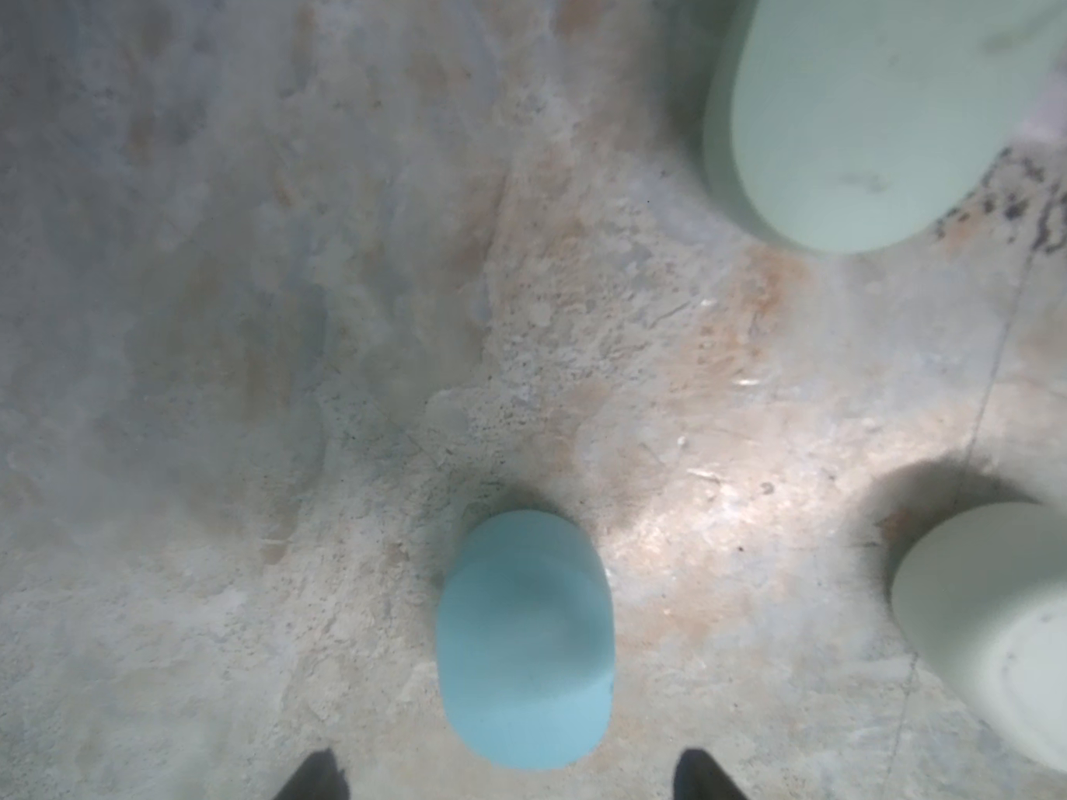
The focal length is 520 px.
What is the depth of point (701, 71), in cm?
9.3
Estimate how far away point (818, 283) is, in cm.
10.4
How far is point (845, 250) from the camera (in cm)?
8.0
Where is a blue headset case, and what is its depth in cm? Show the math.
Location: (524, 643)
Edges: (520, 509), (530, 769)
Apparent size = √((530 − 520)² + (769 − 509)²) = 260 px
Actual size ≈ 6.2 cm
Depth = focal length × actual size / apparent size = 520 × 6.2 / 260 = 12.4 cm
